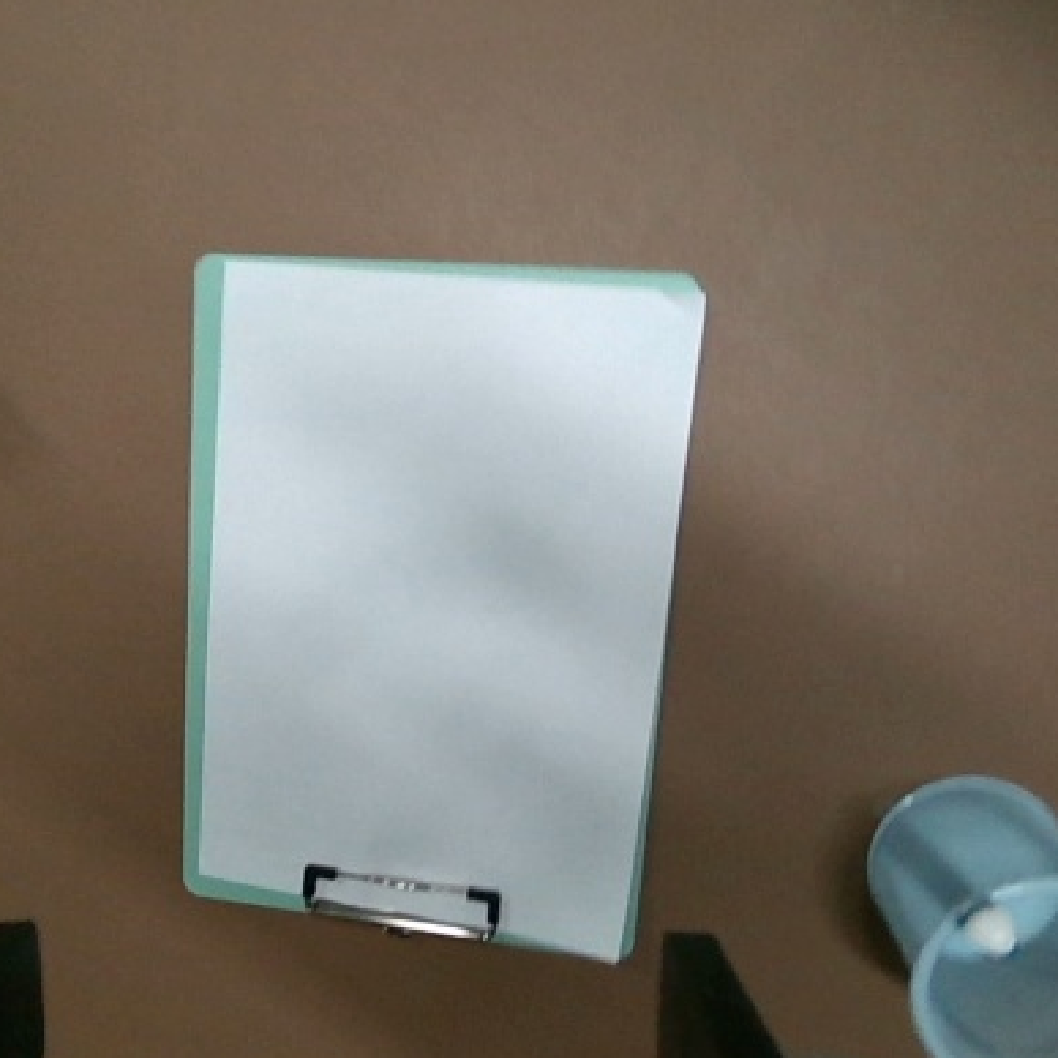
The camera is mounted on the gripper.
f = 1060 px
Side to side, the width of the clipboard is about 0.220 m.
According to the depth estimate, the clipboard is 0.465 m from the camera.
